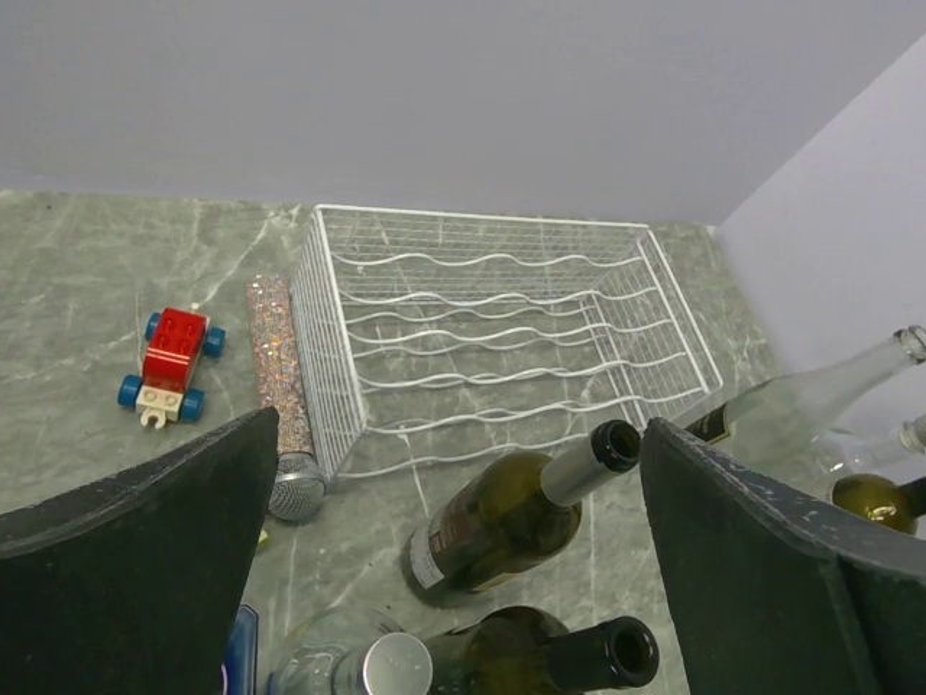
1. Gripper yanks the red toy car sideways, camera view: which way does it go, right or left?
right
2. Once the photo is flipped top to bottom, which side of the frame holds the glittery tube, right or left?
left
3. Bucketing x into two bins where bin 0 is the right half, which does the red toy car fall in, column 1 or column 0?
column 1
